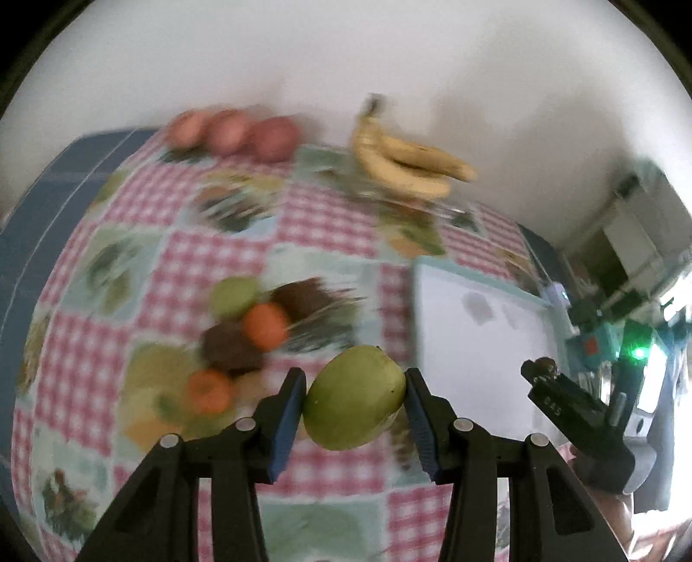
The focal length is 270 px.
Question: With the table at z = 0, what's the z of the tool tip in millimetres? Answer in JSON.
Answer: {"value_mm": 103}

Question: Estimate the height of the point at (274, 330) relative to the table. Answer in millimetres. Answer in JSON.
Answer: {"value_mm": 28}

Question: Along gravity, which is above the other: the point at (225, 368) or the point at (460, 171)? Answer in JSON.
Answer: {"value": "point at (460, 171)"}

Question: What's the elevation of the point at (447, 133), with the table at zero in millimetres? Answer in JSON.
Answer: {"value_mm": 104}

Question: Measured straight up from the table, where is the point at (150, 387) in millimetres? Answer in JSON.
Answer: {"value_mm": 0}

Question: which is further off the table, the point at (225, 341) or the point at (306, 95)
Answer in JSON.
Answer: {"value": "point at (306, 95)"}

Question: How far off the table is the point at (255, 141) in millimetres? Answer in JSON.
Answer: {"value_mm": 29}

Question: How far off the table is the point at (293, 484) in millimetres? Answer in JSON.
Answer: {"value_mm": 0}

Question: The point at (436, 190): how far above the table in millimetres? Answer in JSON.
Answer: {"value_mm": 58}

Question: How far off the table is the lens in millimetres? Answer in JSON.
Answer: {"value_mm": 227}

